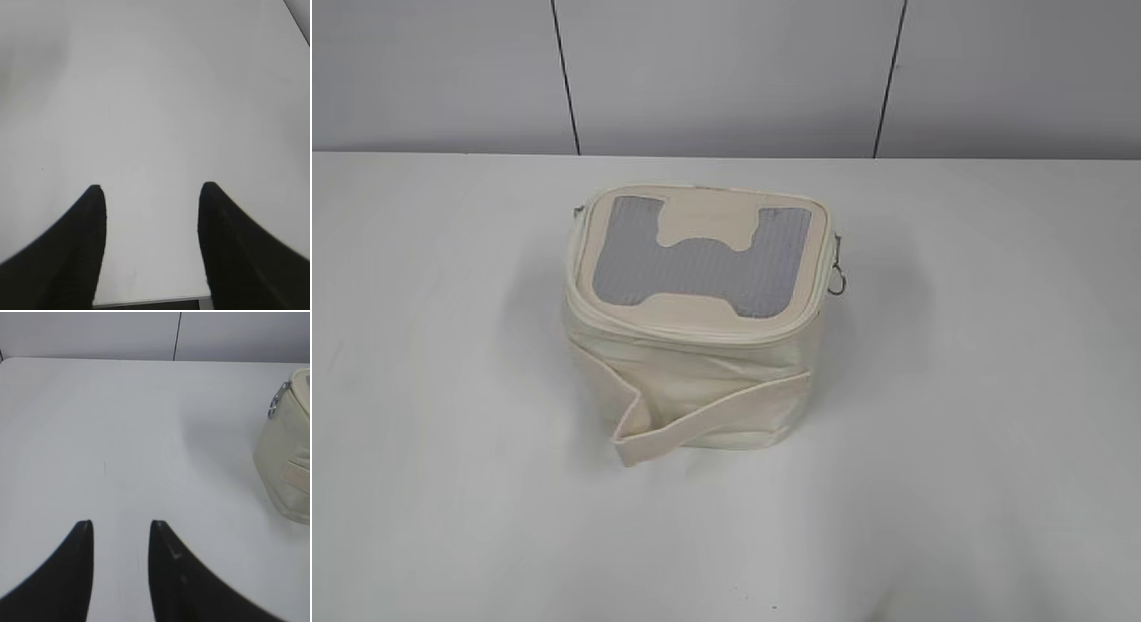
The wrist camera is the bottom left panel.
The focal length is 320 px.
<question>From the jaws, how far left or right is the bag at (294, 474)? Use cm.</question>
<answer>20.2 cm to the right.</answer>
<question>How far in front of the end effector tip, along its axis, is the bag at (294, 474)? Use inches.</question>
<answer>~9.3 in.</answer>
